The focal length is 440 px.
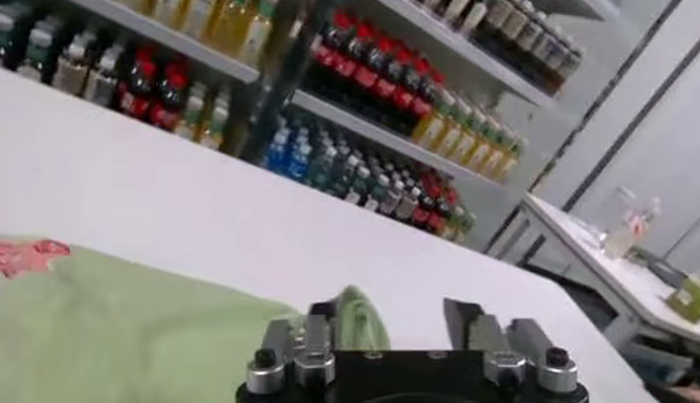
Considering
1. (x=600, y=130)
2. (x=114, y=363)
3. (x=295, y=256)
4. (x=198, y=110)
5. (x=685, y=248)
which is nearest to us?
(x=114, y=363)

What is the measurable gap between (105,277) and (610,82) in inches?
62.98

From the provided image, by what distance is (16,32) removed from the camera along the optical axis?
1081 millimetres

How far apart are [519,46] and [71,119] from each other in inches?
54.20

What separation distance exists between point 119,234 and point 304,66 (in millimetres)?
906

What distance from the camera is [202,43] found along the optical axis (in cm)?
116.4

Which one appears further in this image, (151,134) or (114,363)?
(151,134)

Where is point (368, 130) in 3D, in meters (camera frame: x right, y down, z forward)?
(0.060, -0.220, 1.379)

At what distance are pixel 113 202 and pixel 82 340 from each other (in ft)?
0.487

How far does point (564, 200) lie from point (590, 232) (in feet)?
4.468

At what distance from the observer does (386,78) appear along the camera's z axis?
1.351 metres

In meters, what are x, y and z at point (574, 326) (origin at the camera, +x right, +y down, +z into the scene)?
(0.372, 0.206, 0.709)

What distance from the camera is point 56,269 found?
282mm

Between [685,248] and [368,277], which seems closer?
[368,277]

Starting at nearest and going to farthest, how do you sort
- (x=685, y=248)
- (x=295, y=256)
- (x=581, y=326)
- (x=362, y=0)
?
1. (x=295, y=256)
2. (x=581, y=326)
3. (x=362, y=0)
4. (x=685, y=248)

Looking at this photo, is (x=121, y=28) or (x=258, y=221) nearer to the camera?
(x=258, y=221)

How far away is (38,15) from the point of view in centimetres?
116.4

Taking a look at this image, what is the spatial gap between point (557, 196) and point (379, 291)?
2.627m

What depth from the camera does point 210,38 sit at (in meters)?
1.181

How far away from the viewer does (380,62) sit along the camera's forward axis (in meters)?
1.330

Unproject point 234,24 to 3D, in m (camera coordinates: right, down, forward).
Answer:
(-0.301, -0.464, 1.176)

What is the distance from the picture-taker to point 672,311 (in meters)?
1.208

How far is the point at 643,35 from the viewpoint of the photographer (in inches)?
54.18
